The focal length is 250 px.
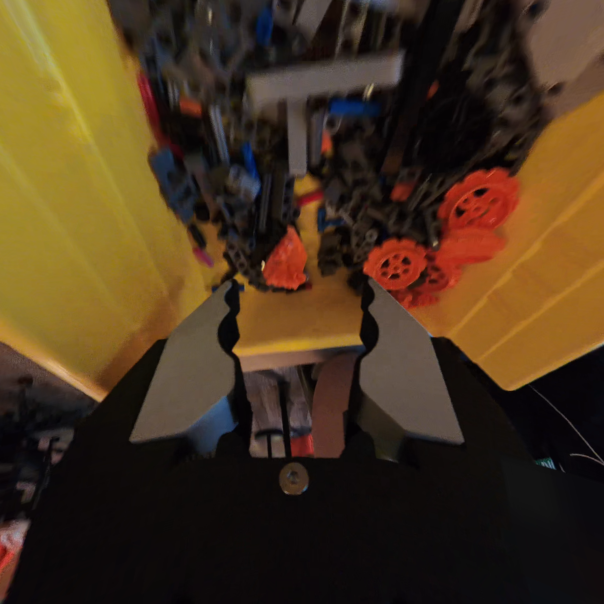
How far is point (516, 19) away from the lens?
88 millimetres

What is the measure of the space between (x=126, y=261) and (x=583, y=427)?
18.31 inches

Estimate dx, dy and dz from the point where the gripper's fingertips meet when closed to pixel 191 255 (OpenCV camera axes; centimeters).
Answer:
(-6.8, -1.5, 0.4)

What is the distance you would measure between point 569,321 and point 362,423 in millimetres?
132

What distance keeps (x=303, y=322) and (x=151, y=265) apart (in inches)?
4.21

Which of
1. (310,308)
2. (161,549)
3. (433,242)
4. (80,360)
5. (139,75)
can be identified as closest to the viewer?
(161,549)

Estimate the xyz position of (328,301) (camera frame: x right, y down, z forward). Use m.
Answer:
(0.021, 0.000, 0.200)

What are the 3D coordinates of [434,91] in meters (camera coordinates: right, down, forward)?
(0.050, -0.079, 0.095)

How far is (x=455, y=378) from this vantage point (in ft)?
0.24

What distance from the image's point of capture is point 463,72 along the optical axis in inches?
3.94

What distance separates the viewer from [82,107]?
0.228 ft

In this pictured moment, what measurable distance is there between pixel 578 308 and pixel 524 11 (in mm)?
123

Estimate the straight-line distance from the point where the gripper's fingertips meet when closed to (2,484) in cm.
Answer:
210.4

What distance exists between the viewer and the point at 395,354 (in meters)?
0.08

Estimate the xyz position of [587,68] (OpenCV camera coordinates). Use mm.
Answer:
(107, -88, 95)

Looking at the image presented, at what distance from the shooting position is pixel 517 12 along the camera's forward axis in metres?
0.09

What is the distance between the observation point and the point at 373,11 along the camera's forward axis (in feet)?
0.27

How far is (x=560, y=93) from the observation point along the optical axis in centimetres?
10.2

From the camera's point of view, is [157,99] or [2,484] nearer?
[157,99]

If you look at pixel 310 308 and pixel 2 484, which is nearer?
pixel 310 308

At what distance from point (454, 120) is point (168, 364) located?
138 mm

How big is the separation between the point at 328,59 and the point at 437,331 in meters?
0.18

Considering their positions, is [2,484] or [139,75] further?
[2,484]

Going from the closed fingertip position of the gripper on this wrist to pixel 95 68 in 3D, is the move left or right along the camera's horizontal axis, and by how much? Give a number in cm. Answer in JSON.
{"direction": "left", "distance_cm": 6.0}

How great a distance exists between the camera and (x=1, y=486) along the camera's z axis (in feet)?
4.17

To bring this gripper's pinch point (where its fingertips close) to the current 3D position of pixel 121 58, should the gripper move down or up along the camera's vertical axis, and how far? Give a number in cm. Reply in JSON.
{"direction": "up", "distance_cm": 6.8}

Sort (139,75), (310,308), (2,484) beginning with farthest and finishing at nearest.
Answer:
(2,484), (310,308), (139,75)
